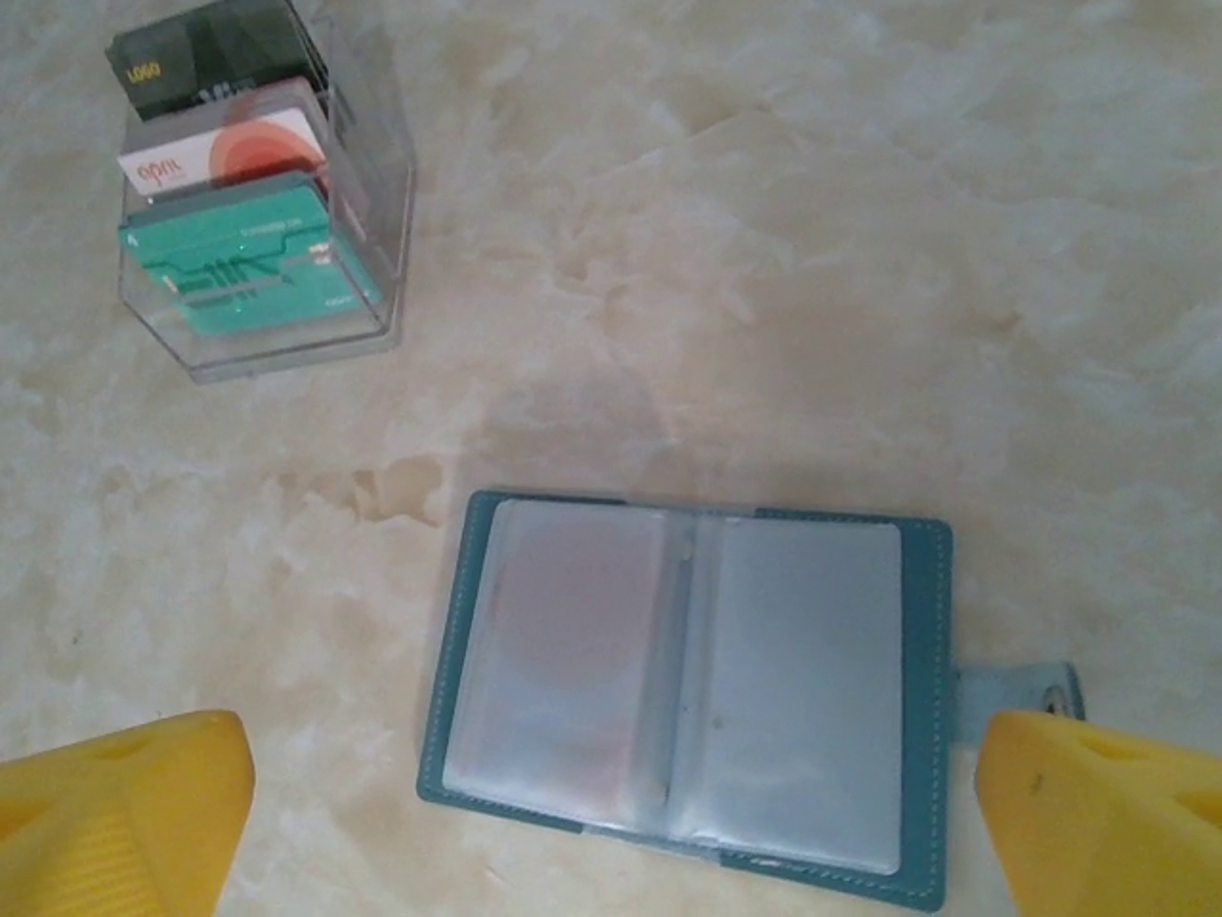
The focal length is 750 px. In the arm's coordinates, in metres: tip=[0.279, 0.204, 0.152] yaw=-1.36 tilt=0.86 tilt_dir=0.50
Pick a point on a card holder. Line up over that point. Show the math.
Card holder: at (688, 698)
Going straight down, the gripper lands at: (759, 752)
Error right in the image ≈ -0.019 m
Error up in the image ≈ 0.015 m
Image right, in the arm's axes = (cos(yaw), sin(yaw)) = (cos(-1.36), sin(-1.36)) = (0.209, -0.978)
Image up, in the arm's axes = (-sin(yaw), cos(yaw)) = (0.978, 0.209)
Move = error right × image right + error up × image up = -0.019 × (0.209, -0.978) + 0.015 × (0.978, 0.209) = (0.011, 0.022) m
Goal = tip + move = (0.279, 0.204) + (0.011, 0.022) = (0.290, 0.226) m
Distance to move = √(0.011² + 0.022²) = 0.025 m
Lined up before the move (within 0.02 m)? 0.025 ≥ 0.02, so no
